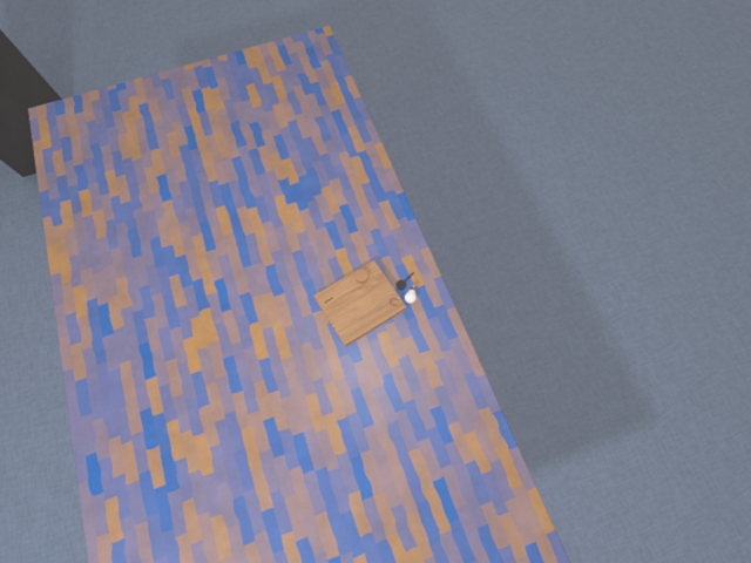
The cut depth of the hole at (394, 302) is 0.9 centimetres.
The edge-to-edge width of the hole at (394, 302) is 2.1 centimetres.
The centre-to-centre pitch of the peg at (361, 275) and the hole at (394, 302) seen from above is 10.0 centimetres.
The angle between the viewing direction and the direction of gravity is 21°.
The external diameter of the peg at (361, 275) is 3.2 centimetres.
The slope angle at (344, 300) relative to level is 0°.
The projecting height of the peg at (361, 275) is 1.4 centimetres.
